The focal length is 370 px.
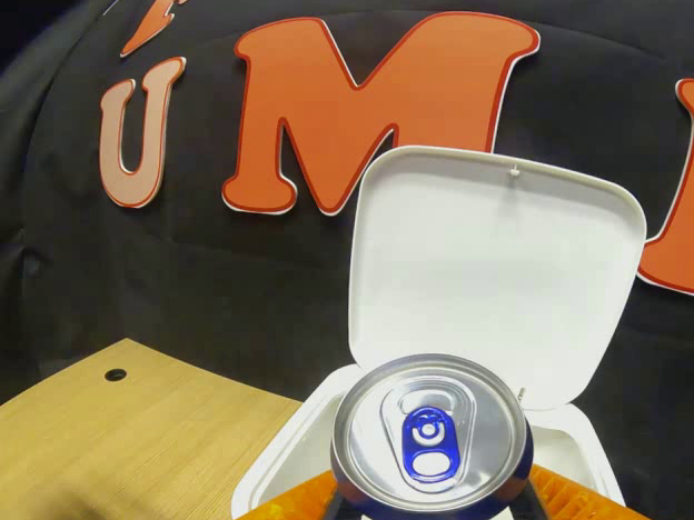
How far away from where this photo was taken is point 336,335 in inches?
19.69

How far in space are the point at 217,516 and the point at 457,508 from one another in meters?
0.473

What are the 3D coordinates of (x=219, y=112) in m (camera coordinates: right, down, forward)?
(-0.178, -0.225, 0.417)

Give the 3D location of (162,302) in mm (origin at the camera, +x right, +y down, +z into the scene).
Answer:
(-382, 80, 658)

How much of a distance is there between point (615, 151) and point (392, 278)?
10.54 inches

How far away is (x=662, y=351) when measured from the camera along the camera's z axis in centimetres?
30.4

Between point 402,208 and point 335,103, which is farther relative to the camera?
point 335,103

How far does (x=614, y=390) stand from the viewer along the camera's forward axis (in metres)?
0.352

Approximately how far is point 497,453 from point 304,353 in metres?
0.500

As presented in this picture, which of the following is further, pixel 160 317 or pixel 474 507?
pixel 160 317

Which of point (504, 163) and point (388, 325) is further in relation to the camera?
point (388, 325)

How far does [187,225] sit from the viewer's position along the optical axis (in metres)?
0.520

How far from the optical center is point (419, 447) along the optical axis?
0.273ft

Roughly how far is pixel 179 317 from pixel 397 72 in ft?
1.997

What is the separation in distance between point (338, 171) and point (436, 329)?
0.754ft

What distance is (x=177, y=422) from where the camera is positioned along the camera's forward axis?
0.561m

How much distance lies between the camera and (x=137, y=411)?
57.6 cm

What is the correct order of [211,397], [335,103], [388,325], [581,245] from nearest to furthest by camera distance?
[581,245], [388,325], [335,103], [211,397]

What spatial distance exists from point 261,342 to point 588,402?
20.86 inches

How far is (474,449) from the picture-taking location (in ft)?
0.259

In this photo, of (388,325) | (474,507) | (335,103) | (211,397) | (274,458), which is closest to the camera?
(474,507)

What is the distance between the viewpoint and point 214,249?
520 millimetres

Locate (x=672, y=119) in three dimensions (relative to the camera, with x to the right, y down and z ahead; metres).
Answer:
(0.304, -0.188, 0.220)
